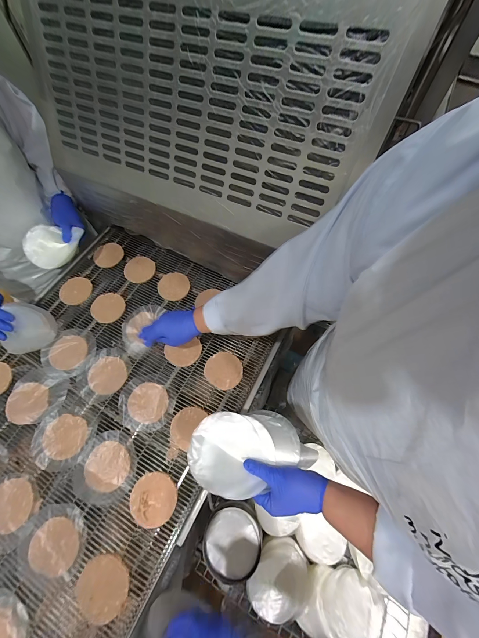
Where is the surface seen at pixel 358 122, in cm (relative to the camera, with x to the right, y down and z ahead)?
(16.0, -26.5, 32.4)

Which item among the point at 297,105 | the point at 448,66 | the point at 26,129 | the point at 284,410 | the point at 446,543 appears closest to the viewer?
the point at 446,543

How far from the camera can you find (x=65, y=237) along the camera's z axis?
67.4cm

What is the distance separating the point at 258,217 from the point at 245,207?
0.029 meters

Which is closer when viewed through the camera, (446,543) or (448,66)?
(446,543)

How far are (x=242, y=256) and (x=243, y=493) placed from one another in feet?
1.411

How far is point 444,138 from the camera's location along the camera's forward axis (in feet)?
0.514

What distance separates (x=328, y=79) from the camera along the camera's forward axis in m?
0.317

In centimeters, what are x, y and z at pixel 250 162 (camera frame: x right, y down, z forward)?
(1.9, -26.0, 40.0)

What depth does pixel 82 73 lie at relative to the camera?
45.1 cm

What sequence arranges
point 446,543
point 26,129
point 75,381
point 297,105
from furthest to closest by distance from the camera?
point 26,129 → point 75,381 → point 297,105 → point 446,543

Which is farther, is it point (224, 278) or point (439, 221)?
point (224, 278)

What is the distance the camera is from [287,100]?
0.343 meters

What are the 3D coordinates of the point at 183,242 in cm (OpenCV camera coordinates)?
(-13.7, -18.7, 59.0)

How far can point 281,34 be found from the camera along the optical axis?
0.318m

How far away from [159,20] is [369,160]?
380 millimetres

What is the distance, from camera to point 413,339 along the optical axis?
0.177 m

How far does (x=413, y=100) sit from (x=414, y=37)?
0.188ft

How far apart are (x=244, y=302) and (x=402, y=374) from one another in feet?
0.916

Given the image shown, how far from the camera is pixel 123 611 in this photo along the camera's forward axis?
0.388 meters

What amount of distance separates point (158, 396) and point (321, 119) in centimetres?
56.8

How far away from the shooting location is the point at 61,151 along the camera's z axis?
55.0cm

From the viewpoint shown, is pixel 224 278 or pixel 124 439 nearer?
pixel 124 439
